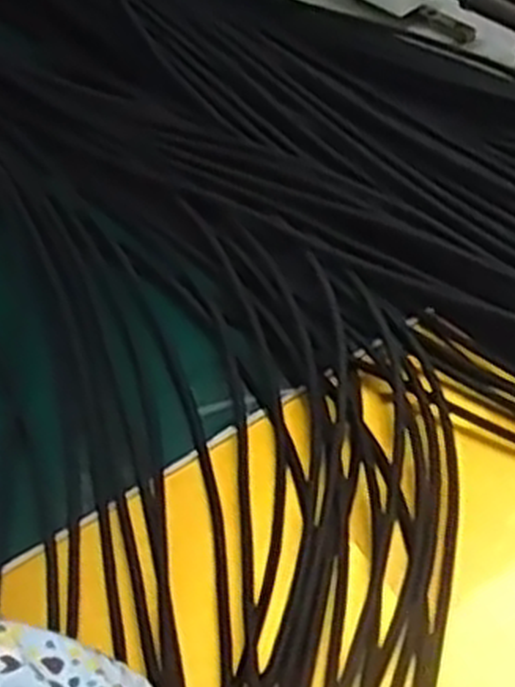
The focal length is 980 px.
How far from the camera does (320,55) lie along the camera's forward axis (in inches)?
21.00

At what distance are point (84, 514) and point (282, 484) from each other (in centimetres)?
7.6

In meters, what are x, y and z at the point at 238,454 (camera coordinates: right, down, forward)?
(-0.008, 0.043, 0.386)

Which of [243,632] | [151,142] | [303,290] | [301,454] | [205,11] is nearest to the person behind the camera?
[243,632]

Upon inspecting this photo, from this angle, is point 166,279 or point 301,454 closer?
point 301,454

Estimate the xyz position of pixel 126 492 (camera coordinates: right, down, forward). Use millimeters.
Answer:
(-50, 57, 376)

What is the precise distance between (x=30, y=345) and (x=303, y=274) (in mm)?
124

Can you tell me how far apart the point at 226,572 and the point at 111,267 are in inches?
6.46

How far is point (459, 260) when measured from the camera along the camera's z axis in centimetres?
41.8

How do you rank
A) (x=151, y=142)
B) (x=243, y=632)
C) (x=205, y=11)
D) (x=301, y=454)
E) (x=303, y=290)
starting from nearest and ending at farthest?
(x=243, y=632)
(x=301, y=454)
(x=303, y=290)
(x=151, y=142)
(x=205, y=11)

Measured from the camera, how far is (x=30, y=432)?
15.36 inches

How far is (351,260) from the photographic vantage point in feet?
1.418

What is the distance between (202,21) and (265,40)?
4.5 cm

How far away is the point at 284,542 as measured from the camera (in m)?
0.352

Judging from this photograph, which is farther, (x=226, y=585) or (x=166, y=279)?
(x=166, y=279)

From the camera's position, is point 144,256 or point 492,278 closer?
point 492,278

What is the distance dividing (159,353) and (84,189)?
11.6 cm

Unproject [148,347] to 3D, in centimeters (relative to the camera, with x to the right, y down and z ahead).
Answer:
(-4.8, 0.1, 42.4)

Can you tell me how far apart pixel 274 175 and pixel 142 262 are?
0.075 meters

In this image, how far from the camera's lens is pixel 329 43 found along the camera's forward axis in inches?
20.84

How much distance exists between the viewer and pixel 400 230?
0.432 metres

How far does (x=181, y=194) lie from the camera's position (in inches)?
18.46

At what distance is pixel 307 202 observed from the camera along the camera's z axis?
450 mm
